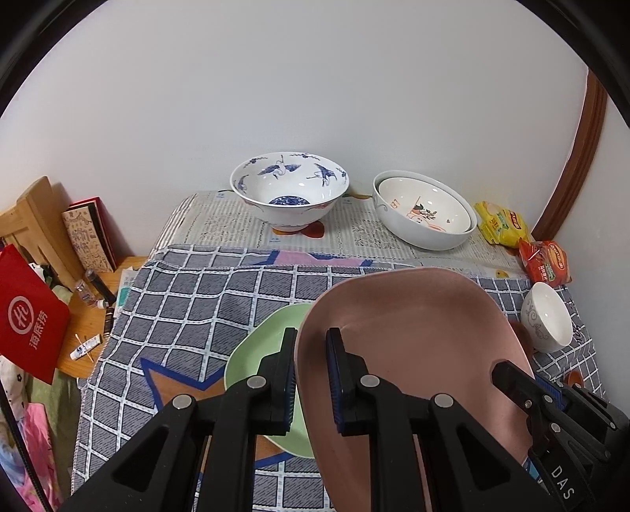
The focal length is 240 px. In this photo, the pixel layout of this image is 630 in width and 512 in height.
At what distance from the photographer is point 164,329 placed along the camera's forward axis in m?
0.244

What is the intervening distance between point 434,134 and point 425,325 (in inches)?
16.65

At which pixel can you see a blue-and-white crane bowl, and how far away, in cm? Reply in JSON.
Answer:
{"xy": [289, 193], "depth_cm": 42.4}

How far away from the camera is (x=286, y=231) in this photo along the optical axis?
1.274ft

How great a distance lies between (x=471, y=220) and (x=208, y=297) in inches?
17.22

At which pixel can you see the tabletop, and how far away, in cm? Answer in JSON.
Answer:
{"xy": [197, 299], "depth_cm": 27.9}

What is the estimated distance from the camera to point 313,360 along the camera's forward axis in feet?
0.383

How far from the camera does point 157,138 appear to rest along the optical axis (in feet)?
1.178

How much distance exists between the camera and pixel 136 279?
285mm

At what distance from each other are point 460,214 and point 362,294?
0.373m

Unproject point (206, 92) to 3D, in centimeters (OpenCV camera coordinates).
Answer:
(-18.7, -32.5, 31.2)

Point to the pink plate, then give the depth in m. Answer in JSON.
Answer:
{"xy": [414, 339], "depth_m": 0.141}

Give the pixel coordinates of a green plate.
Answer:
(260, 355)

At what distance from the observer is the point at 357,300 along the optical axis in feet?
0.450

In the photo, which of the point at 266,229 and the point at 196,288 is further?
the point at 266,229

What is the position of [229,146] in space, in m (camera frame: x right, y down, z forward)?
(-0.156, -0.243, 0.397)

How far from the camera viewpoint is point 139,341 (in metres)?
0.228

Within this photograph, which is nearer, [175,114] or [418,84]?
[418,84]

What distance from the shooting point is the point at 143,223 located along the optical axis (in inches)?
19.76

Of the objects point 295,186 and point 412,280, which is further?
point 295,186

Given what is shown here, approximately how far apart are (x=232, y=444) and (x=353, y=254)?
33.0 centimetres
